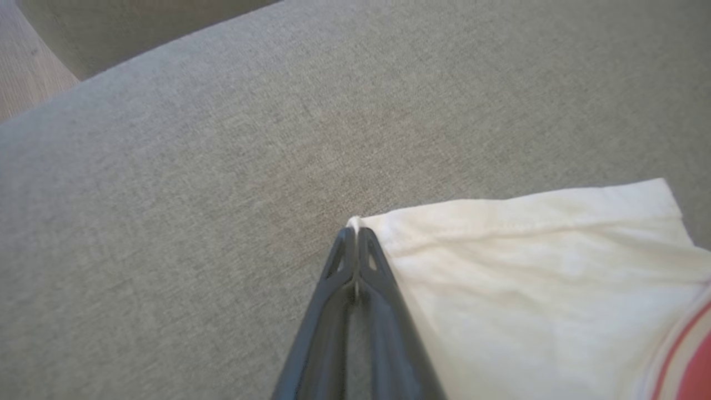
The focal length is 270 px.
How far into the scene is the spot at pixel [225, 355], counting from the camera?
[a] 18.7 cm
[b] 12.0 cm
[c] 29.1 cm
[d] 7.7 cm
d
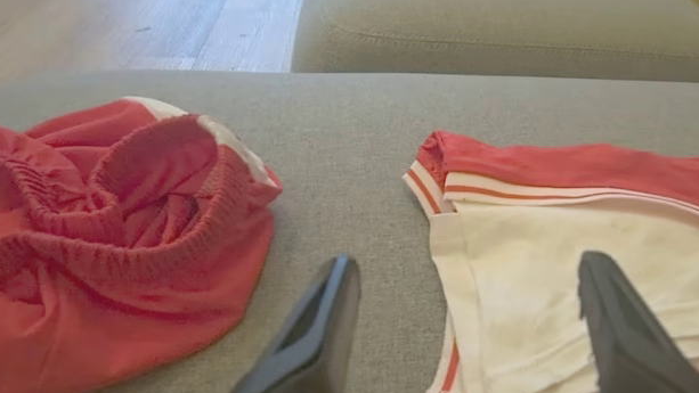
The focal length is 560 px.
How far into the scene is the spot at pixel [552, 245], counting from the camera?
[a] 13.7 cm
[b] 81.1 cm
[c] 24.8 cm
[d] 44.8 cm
c
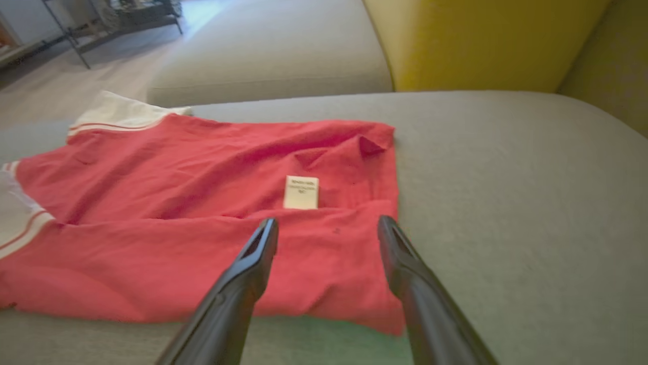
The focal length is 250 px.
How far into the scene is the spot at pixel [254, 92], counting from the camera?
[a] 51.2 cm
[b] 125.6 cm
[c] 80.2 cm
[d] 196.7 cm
a
